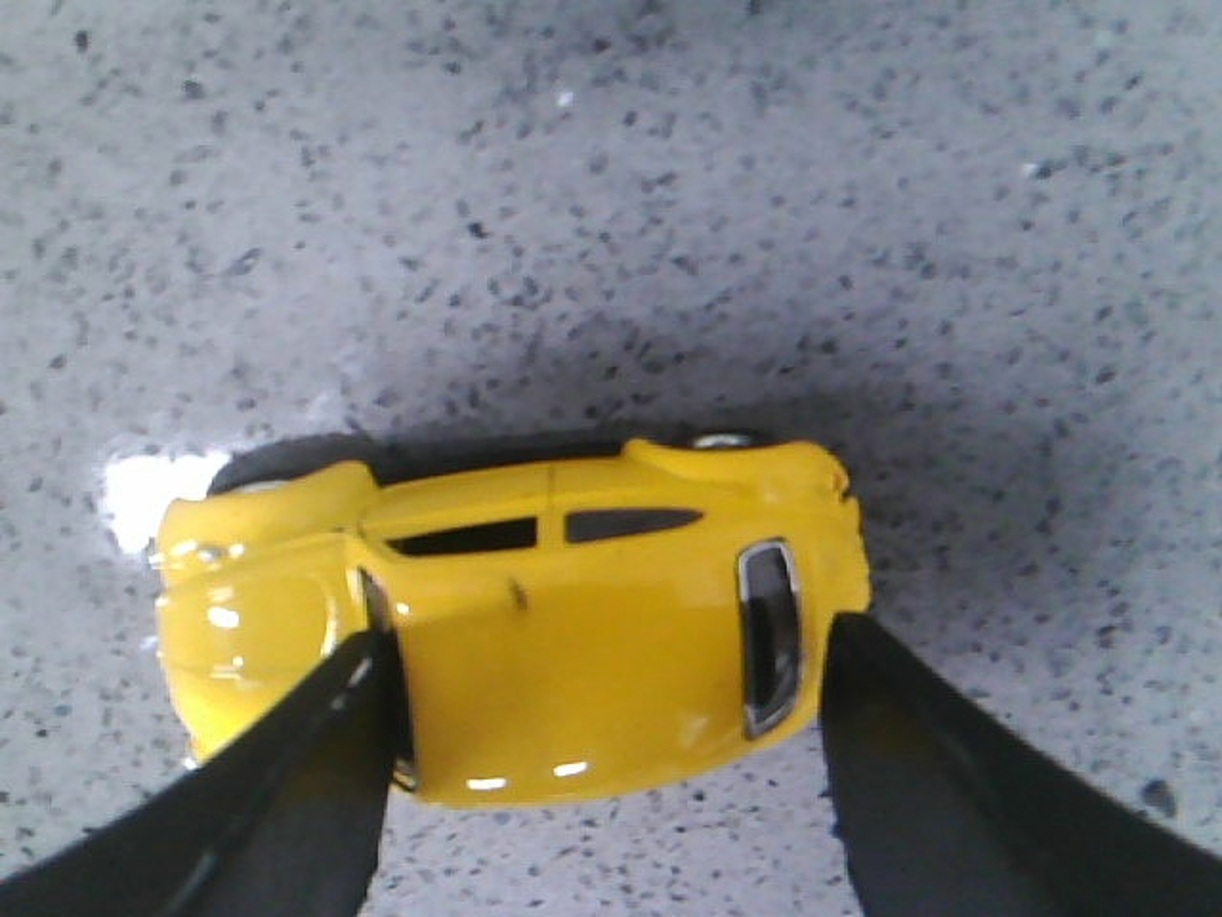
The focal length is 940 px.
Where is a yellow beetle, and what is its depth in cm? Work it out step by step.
Position in the image: (608, 619)
Opposite edges: (161, 652), (867, 600)
Apparent size = √((867 - 161)² + (652 - 600)²) = 708 px
Physical size ≈ 9.1 cm
Distance = focal length · physical size / apparent size = 940 · 9.1 / 708 = 12.1 cm
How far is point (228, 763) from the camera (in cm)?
8.3
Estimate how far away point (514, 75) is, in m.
0.138
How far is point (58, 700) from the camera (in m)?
0.151
